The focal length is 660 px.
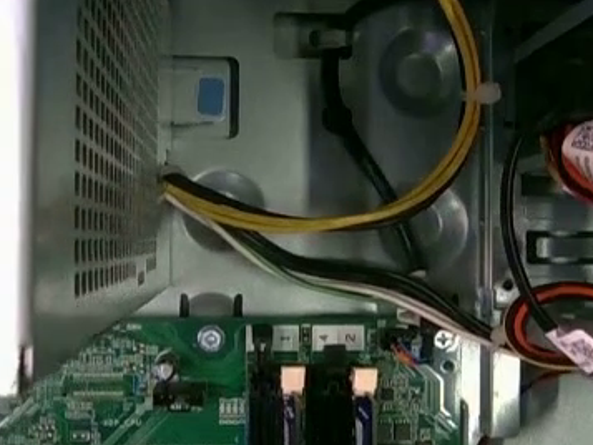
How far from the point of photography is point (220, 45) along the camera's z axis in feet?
0.707

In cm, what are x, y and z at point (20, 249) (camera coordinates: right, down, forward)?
(-2.6, 0.3, 6.1)

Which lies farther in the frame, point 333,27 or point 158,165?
point 333,27

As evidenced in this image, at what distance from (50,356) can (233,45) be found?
0.164 m

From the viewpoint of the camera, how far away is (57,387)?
197 millimetres

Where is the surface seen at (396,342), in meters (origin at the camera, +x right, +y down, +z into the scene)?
(0.030, 0.037, 0.202)

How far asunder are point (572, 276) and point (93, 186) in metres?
0.175

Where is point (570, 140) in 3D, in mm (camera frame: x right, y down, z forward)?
(66, -20, 160)

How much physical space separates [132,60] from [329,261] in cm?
10.6

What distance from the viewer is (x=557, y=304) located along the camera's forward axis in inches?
7.00

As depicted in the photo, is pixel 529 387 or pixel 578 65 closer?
pixel 578 65

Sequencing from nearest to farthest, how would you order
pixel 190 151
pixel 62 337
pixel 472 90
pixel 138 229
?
pixel 62 337, pixel 138 229, pixel 472 90, pixel 190 151

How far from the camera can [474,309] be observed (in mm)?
219

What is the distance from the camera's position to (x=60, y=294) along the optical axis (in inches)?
2.86

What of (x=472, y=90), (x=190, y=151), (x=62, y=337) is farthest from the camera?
(x=190, y=151)

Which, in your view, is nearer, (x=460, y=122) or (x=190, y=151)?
(x=460, y=122)

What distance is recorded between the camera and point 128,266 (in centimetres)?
12.5

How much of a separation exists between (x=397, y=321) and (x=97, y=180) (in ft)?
0.439

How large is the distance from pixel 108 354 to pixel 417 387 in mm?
97

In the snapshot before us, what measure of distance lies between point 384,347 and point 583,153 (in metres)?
0.082

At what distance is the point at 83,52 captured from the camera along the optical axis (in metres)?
0.085

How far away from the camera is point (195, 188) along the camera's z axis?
18.8 centimetres

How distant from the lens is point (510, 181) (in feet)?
0.504
